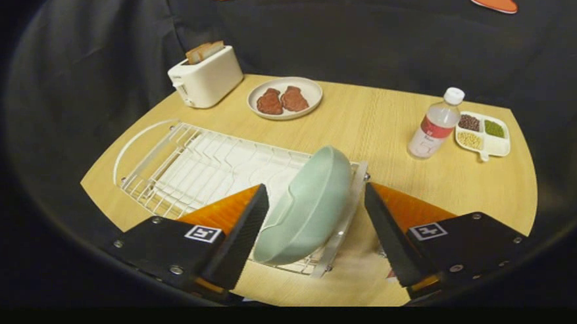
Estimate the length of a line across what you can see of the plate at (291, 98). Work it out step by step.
Physical span ≈ 20.0 cm
Opposite edges: (247, 98), (321, 98)
Span in the image = 321 − 247 = 74 px
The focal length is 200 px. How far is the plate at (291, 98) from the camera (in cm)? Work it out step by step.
Distance = focal length × physical span ÷ span in the image = 200 × 20.0 ÷ 74 = 54.1 cm
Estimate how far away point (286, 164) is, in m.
0.37
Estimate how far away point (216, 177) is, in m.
0.36
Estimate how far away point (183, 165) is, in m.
0.38
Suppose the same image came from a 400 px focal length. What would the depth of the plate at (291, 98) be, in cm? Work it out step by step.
Distance = focal length × physical span ÷ span in the image = 400 × 20.0 ÷ 74 = 108.1 cm
